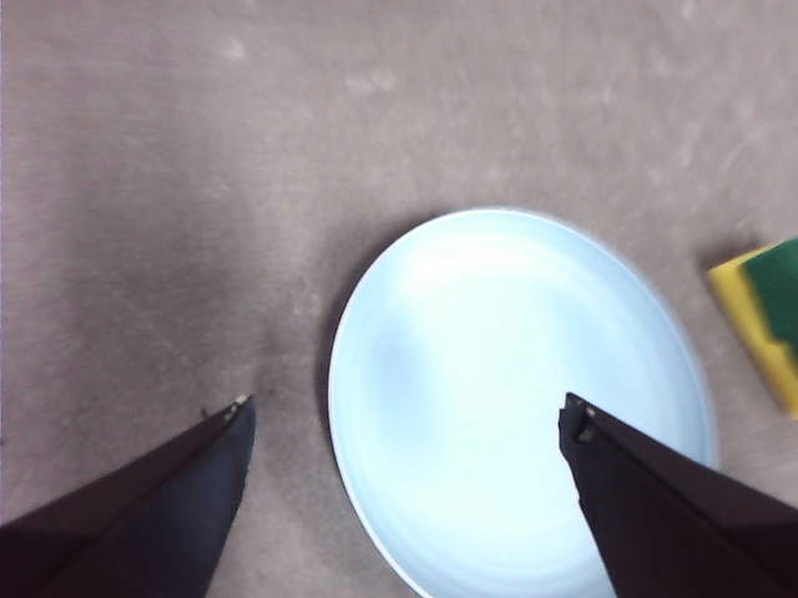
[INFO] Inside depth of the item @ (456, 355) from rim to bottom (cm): 1.6
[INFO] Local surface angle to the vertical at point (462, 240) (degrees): 53
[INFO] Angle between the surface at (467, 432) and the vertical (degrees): 89
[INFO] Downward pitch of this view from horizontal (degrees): 62
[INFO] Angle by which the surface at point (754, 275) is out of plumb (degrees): 27
